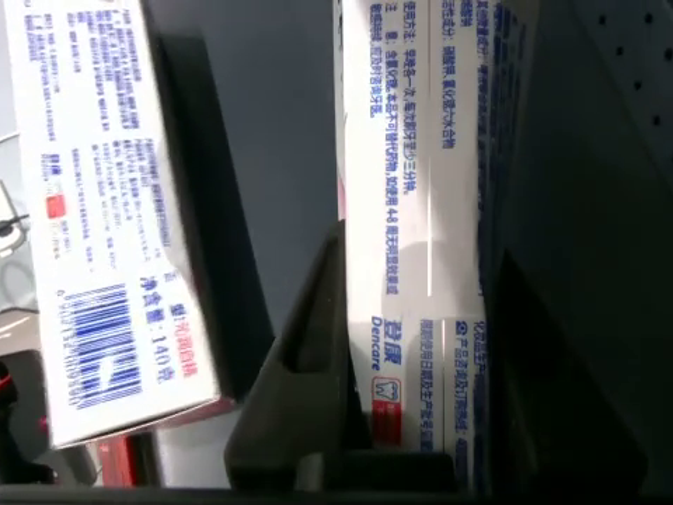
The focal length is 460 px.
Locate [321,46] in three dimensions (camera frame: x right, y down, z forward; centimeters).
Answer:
(-0.8, -11.8, 26.9)

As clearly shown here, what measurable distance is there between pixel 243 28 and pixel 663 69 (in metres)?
0.229

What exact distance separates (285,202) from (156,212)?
0.275 ft

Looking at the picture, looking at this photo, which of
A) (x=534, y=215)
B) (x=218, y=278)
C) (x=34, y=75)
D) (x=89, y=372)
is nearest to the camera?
(x=89, y=372)

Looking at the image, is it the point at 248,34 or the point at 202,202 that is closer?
the point at 202,202

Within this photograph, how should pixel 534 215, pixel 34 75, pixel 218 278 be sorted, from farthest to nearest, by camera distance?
pixel 534 215, pixel 218 278, pixel 34 75

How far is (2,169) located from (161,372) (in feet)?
3.821

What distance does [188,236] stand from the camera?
0.156 metres

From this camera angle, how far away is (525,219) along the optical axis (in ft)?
0.797

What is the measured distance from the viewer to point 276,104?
248 mm

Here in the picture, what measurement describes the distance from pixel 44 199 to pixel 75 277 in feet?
0.090

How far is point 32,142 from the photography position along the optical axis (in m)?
0.153

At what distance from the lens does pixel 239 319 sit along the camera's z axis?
7.95 inches

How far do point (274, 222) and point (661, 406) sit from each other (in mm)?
203

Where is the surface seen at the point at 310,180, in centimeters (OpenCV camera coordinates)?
(-1.3, -3.6, 23.1)

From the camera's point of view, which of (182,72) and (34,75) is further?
(182,72)

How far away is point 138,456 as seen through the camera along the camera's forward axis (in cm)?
18.2

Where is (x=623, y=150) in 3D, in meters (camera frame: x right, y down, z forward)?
(0.163, -0.058, 0.255)

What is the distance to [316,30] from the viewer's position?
0.274 metres

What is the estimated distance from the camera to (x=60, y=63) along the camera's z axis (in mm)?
163

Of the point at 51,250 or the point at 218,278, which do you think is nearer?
the point at 51,250

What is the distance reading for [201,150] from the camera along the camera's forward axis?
231 millimetres

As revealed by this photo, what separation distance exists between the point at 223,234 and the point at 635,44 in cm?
24.4
